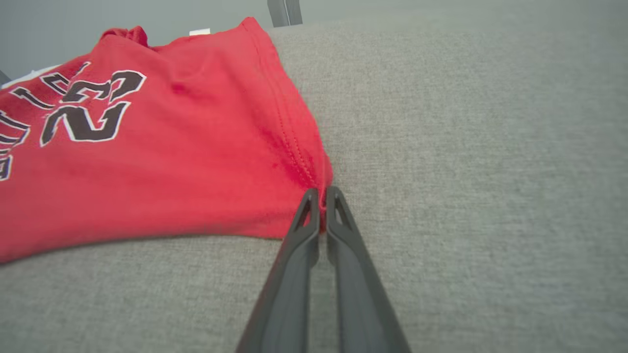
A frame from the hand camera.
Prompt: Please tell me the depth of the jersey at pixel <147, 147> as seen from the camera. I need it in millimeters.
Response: That's 153 mm.

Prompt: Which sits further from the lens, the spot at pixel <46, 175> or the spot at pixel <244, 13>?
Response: The spot at pixel <244, 13> is the farther one.

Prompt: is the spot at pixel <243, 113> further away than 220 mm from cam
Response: no

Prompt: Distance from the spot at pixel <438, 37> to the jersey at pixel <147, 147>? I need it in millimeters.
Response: 244 mm or so.

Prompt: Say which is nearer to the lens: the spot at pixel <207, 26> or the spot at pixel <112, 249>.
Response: The spot at pixel <112, 249> is closest.

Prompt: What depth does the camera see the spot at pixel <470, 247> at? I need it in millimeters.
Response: Looks like 96 mm.

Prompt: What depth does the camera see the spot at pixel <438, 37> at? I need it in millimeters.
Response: I'd say 207 mm.

